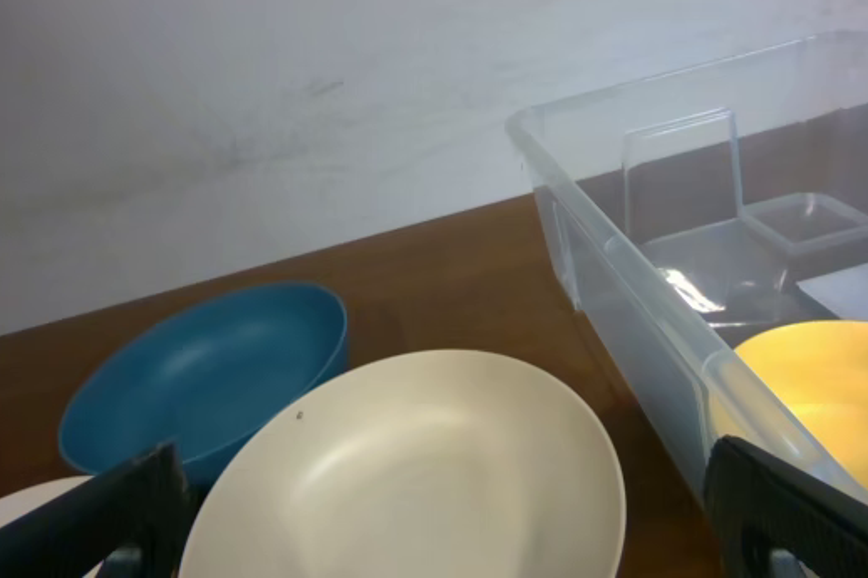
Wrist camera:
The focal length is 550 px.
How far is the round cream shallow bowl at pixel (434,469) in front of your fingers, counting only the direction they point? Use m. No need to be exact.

It's 0.16 m.

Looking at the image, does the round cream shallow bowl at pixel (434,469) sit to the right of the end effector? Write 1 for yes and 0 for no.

0

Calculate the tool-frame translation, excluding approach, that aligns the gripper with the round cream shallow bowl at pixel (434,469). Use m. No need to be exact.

Move 0.01 m left and 0.16 m down.

